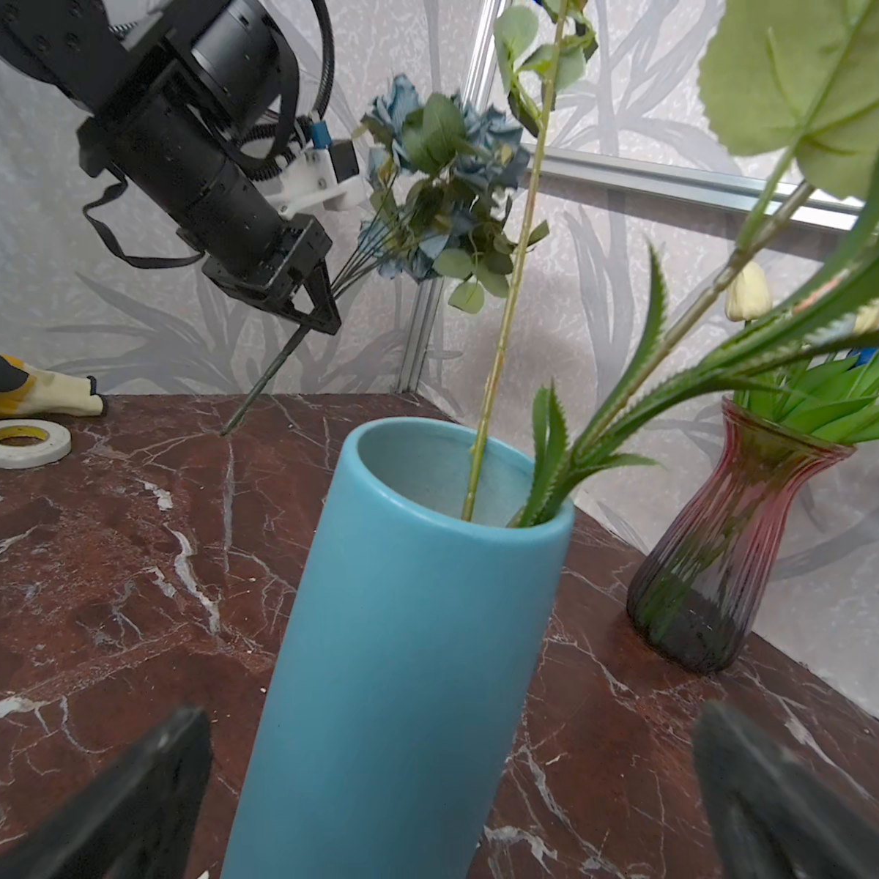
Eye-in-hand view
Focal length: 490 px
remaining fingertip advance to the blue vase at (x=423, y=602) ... 1.2 in
